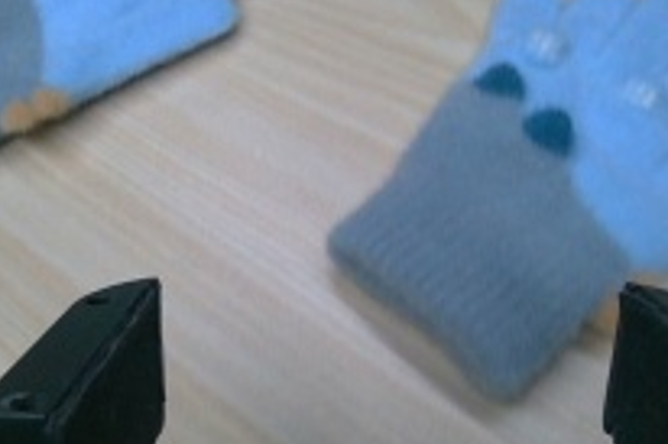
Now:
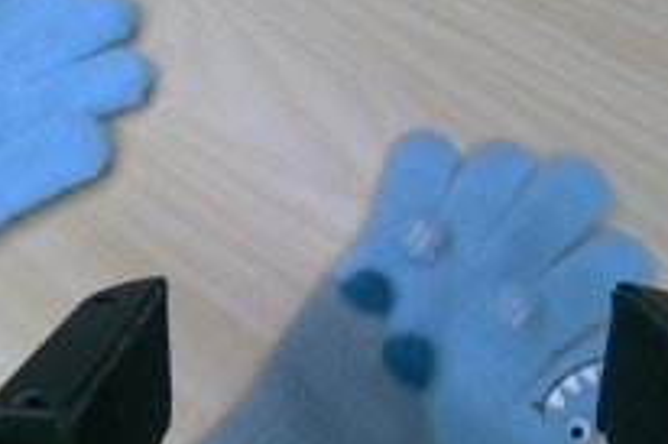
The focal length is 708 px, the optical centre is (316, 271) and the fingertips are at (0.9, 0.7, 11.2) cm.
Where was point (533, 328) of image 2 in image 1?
[662, 110]
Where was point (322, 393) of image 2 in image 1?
[468, 166]
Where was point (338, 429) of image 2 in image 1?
[487, 193]
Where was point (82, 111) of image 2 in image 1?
out of view
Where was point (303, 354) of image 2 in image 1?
[445, 136]
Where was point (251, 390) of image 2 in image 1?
[399, 168]
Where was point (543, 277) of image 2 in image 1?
[663, 73]
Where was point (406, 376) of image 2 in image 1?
[550, 143]
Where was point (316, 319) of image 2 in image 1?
[454, 109]
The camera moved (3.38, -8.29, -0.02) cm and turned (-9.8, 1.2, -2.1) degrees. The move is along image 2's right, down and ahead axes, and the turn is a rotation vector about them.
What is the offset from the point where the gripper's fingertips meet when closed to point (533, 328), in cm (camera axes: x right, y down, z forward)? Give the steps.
Match in image 1: (662, 110)
Lens distortion: small
With the camera's turn undone = (662, 110) rotated by (9.8, -1.2, 2.1) degrees = (670, -8)
Disparity in y = -8 - 328 = -336 px
Pixels from centre = -8 - 271 = -279 px
Depth = (focal length * move down - pixels from centre * move ahead) / disparity = (708 * (-8.29) - (-279) * (-0.02)) / (-336) = (-5869.32 - 5.58) / (-336) = -5874.9 / (-336) = 17.5 cm
Right of the camera = (x - centre x) * depth / focal length = (533 - 316) * 17.5 / 708 = 5.4 cm
Down from the camera = (y - centre y) * depth / focal length = (328 - 271) * 17.5 / 708 = 1.4 cm
Offset = (right, down, depth) - fingertips = (5.4, 1.4, 17.5) - (0.9, 0.7, 11.2) = (4.5, 0.7, 6.3) cm
Would the fingertips close on that exact spot? no
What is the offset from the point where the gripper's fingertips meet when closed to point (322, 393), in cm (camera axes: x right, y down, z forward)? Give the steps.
Match in image 1: (468, 166)
Lens distortion: small
With the camera's turn undone = (468, 166) rotated by (9.8, -1.2, 2.1) degrees = (465, 44)
Disparity in y = 44 - 393 = -349 px
Pixels from centre = 44 - 271 = -227 px
Depth = (focal length * move down - pixels from centre * move ahead) / disparity = (708 * (-8.29) - (-227) * (-0.02)) / (-349) = (-5869.32 - 4.54) / (-349) = -5873.86 / (-349) = 16.8 cm
Right of the camera = (x - centre x) * depth / focal length = (322 - 316) * 16.8 / 708 = 0.1 cm
Down from the camera = (y - centre y) * depth / focal length = (393 - 271) * 16.8 / 708 = 2.9 cm
Offset = (right, down, depth) - fingertips = (0.1, 2.9, 16.8) - (0.9, 0.7, 11.2) = (-0.8, 2.2, 5.6) cm
Would the fingertips close on that exact spot? no
